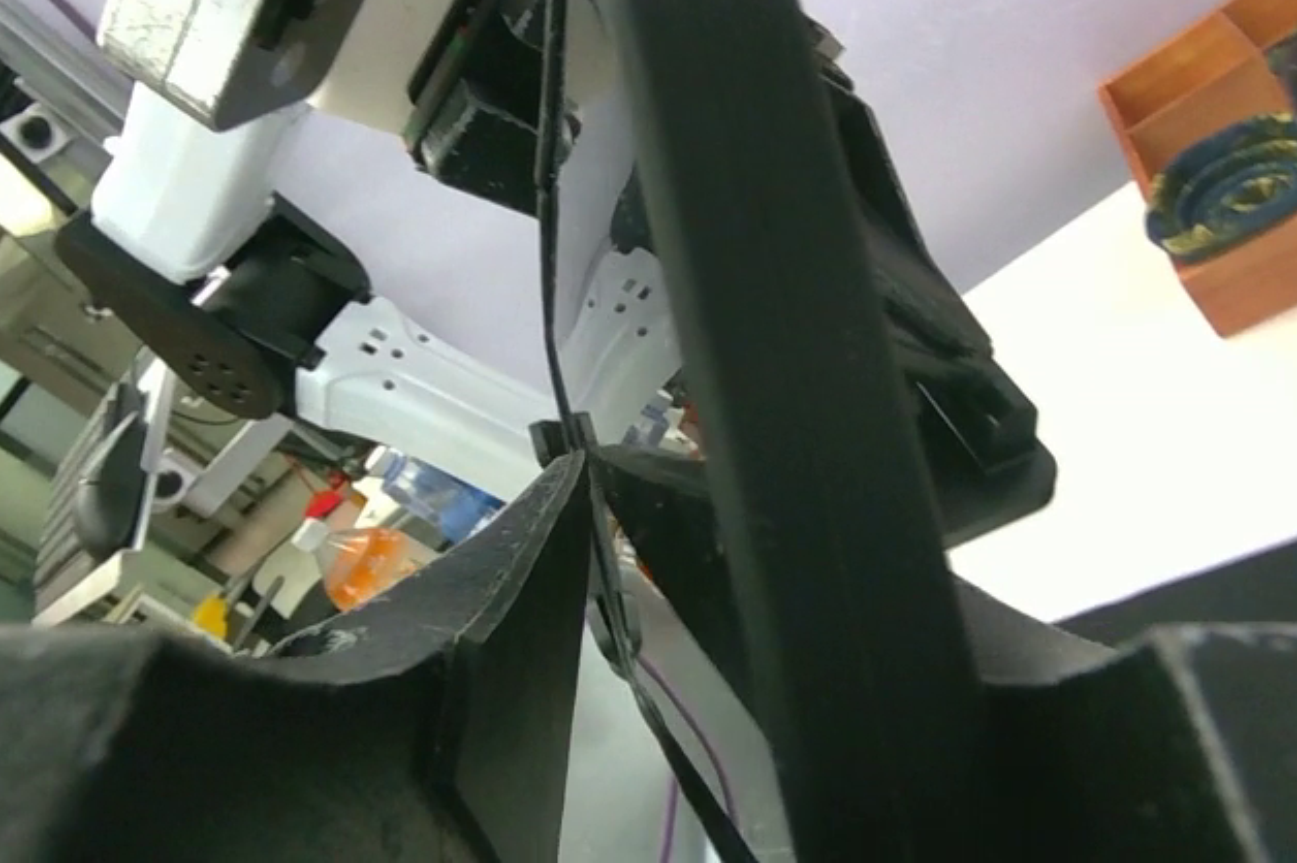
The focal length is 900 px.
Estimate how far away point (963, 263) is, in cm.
73.8
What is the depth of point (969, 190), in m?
0.705
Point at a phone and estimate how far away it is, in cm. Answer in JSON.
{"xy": [775, 347], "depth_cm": 5.5}
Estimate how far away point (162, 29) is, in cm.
14.8
